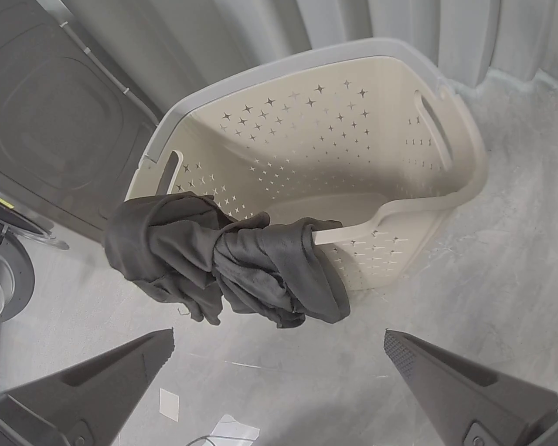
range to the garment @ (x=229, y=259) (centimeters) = 20.3
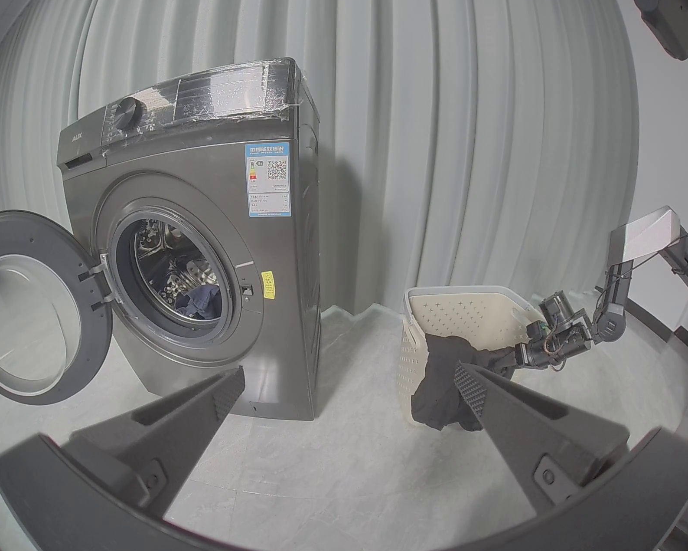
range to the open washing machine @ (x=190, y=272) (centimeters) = 72.0
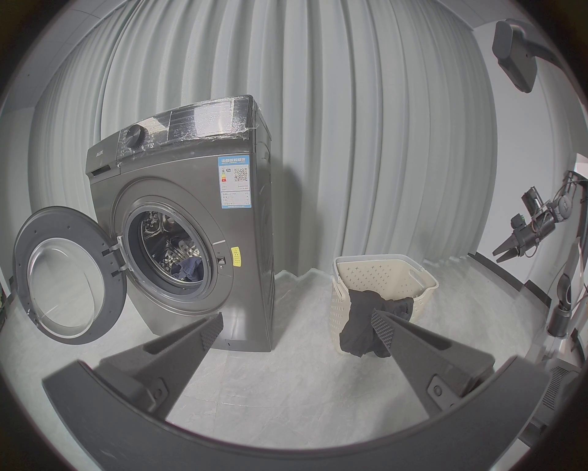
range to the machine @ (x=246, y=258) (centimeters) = 37.8
